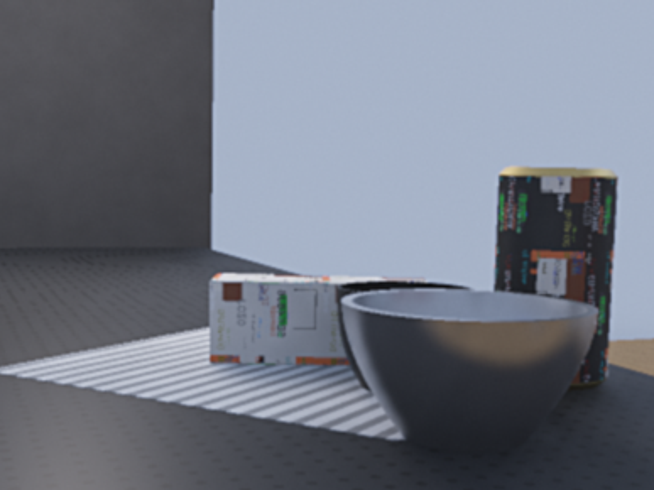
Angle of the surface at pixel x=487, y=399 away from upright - 28°
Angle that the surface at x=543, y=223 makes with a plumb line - 0°
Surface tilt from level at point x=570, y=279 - 90°
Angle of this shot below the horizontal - 4°
